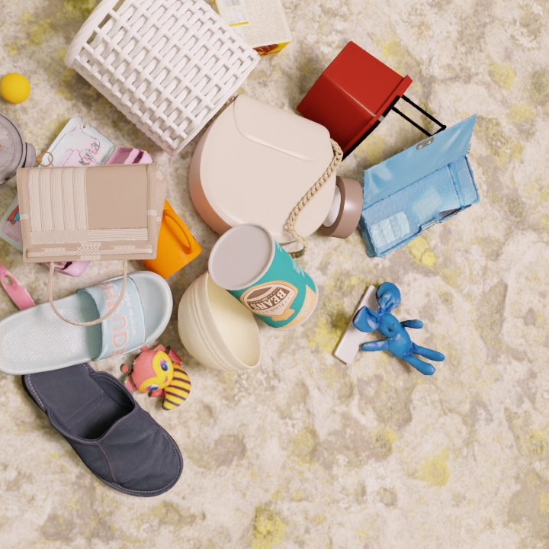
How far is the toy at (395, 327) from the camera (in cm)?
110.6
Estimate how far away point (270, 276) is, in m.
0.931
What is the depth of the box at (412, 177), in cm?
113.1
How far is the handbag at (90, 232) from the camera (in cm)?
86.2
